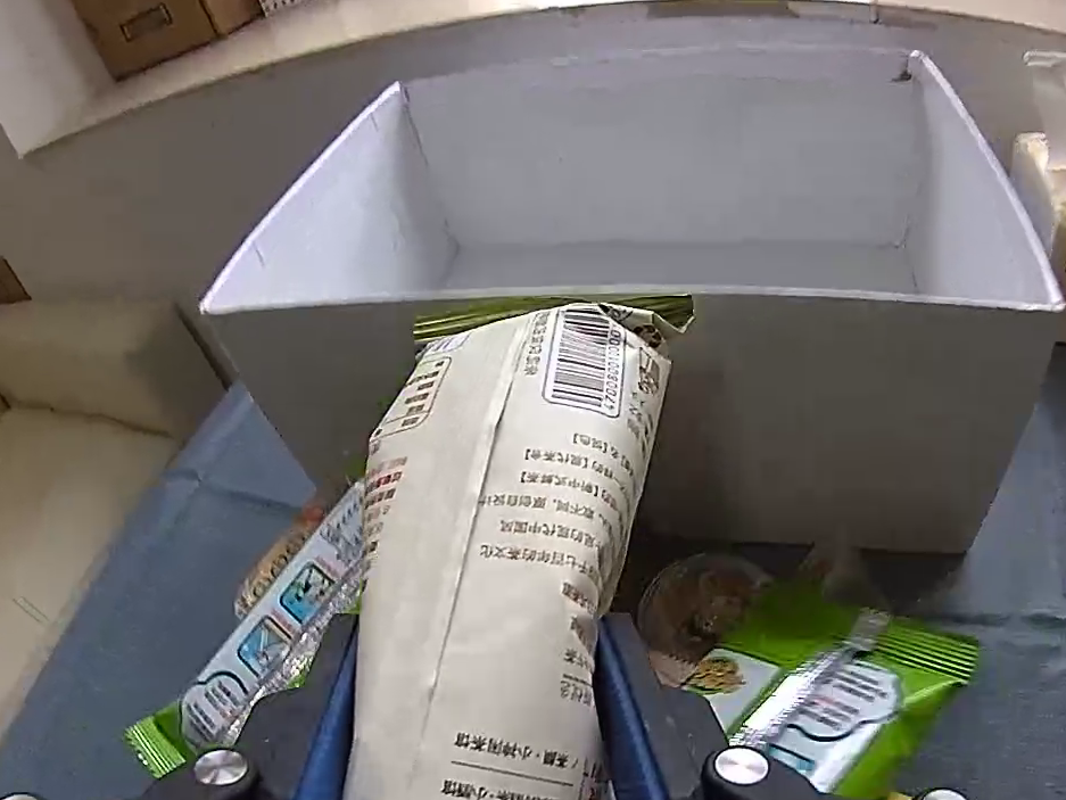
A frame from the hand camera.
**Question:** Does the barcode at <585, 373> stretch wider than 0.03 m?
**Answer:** no

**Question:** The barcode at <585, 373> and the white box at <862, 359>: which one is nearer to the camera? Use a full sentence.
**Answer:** Comparing the barcode at <585, 373> with the white box at <862, 359>, the nearer to the camera is the barcode.

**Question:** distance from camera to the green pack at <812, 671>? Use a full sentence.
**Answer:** The image puts the green pack at <812, 671> at a depth of 0.151 m.

